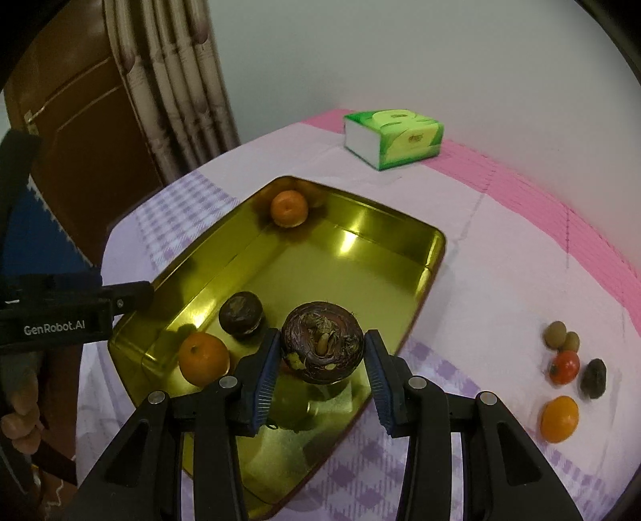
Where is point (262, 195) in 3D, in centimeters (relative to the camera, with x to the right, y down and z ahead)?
(-5.9, -7.5, 23.1)

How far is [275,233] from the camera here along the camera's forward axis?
253 mm

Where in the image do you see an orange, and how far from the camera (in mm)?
(289,209), 238 mm

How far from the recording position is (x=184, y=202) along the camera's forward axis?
32.1 centimetres

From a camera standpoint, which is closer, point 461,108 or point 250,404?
point 250,404

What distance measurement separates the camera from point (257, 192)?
22.5cm

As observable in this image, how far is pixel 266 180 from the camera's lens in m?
0.328

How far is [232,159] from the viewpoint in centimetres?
38.9

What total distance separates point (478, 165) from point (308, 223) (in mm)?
322

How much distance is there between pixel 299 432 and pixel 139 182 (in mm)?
1221

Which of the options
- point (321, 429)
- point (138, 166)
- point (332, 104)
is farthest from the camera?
point (138, 166)

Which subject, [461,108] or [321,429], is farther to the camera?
[461,108]

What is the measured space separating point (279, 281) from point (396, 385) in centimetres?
15.7

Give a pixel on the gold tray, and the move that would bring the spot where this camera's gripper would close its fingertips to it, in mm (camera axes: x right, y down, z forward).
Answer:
(385, 249), offset (59, -58, 99)

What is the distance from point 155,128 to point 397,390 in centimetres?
114.7

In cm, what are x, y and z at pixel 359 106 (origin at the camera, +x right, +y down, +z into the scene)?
(9.2, -40.4, 50.3)

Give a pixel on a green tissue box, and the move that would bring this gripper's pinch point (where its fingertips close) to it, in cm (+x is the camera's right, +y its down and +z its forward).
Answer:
(395, 138), offset (9.8, -21.6, 16.0)

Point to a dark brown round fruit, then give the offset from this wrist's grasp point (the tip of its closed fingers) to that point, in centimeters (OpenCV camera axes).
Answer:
[323, 347], offset (0.0, -0.3, -2.4)

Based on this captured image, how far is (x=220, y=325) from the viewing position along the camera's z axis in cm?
19.4

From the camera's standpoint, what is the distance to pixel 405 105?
41.5 centimetres

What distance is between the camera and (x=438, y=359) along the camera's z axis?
16.2cm
